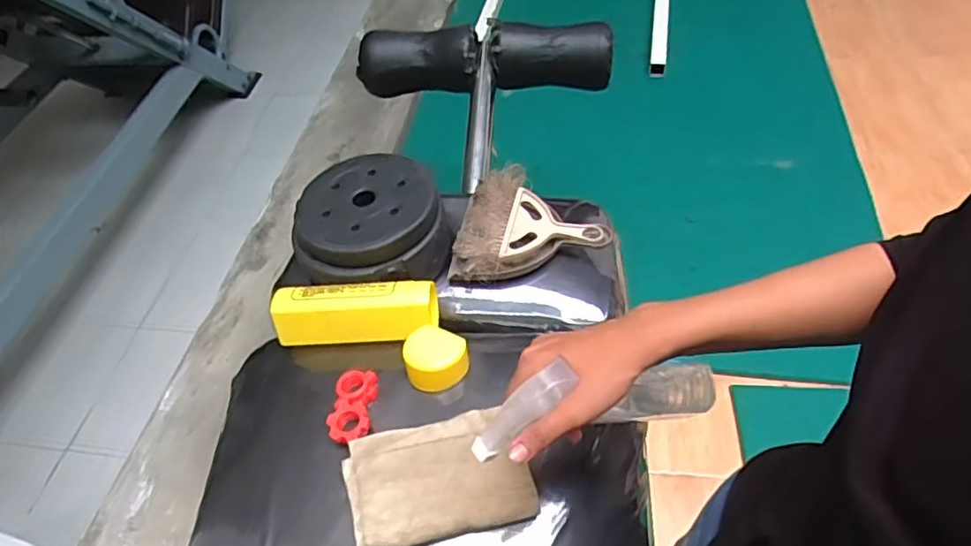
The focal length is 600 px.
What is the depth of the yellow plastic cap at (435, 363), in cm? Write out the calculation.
Edges: (402, 357), (469, 357)
Physical size ≈ 7.1 cm
Size in pixels = 469 - 402 = 67 px
Depth = focal length · physical size / size in pixels = 600 · 7.1 / 67 = 63.6 cm
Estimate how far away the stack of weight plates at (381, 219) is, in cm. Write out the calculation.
Edges: (292, 231), (451, 232)
Physical size ≈ 20.0 cm
Size in pixels = √((451 - 292)² + (232 - 231)²) = 159 px
Depth = focal length · physical size / size in pixels = 600 · 20.0 / 159 = 75.5 cm
